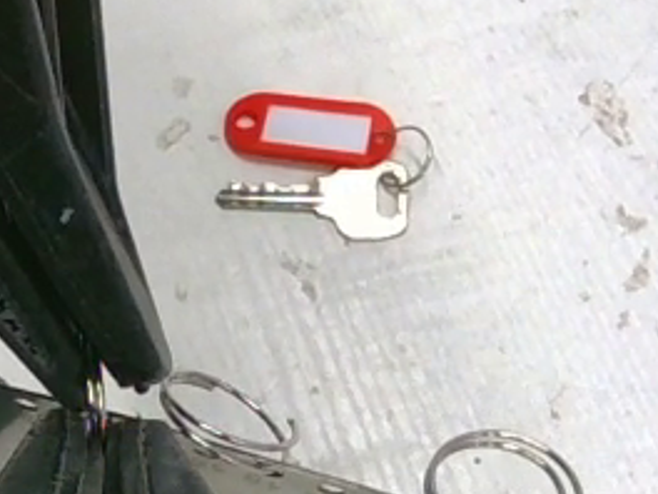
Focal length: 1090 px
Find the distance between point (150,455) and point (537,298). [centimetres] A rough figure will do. 19 centimetres.
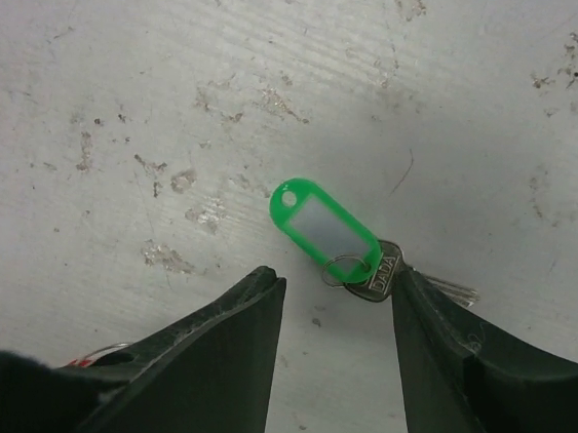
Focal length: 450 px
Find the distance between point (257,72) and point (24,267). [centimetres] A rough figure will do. 12 centimetres.
